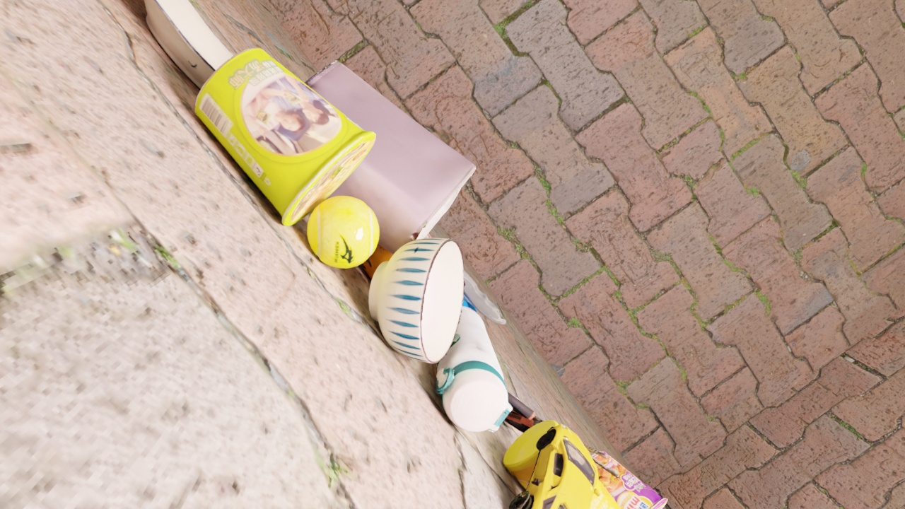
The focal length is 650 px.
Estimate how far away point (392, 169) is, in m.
0.64
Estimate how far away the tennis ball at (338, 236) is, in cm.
58.6
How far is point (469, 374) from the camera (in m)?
0.65
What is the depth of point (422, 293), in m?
0.58
